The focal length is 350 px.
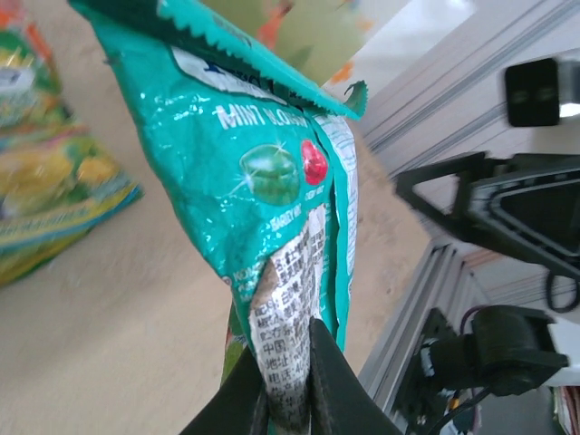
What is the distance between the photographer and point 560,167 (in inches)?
7.13

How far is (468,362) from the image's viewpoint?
0.413 m

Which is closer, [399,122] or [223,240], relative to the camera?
[223,240]

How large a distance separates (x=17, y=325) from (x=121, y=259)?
0.079 m

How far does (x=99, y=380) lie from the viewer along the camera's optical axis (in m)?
0.235

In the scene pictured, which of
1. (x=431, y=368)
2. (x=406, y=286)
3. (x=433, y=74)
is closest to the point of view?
(x=431, y=368)

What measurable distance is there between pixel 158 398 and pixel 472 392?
1.440 ft

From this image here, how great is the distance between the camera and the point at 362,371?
0.397 metres

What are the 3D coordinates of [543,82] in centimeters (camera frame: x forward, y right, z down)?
(21.3, 15.7, -8.1)

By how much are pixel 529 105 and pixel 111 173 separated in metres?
0.299

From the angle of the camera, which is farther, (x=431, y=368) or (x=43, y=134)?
(x=431, y=368)

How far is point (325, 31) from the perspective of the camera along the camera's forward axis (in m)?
0.252

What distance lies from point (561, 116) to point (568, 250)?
0.083m

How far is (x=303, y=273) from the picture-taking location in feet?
0.205

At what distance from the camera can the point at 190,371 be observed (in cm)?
27.6

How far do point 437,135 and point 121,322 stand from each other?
61.3 centimetres

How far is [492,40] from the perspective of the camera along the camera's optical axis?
1.854 feet

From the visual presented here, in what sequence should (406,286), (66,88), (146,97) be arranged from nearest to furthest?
(146,97)
(66,88)
(406,286)

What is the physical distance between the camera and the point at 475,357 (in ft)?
1.322

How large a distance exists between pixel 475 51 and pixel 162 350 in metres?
0.638

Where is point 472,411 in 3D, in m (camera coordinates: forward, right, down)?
(0.481, 0.257, 0.271)

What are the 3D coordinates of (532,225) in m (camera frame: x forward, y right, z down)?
(0.190, 0.134, 0.005)
